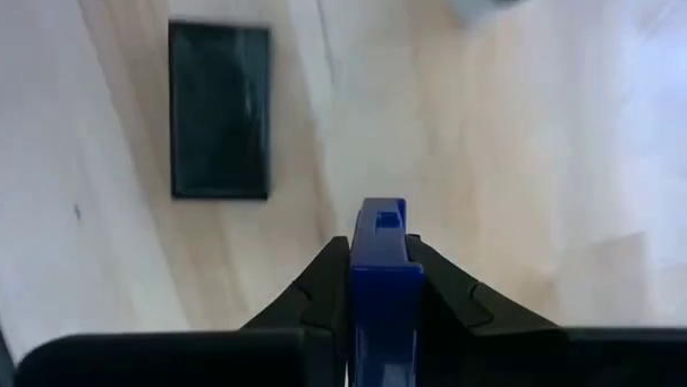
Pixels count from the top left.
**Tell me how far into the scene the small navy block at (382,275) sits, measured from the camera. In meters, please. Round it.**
0.07 meters

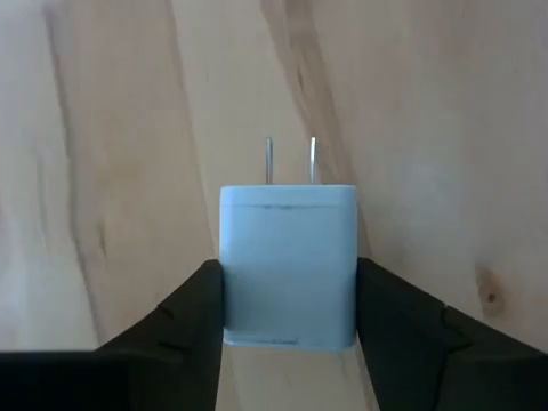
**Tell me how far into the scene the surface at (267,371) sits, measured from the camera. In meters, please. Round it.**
0.13 meters

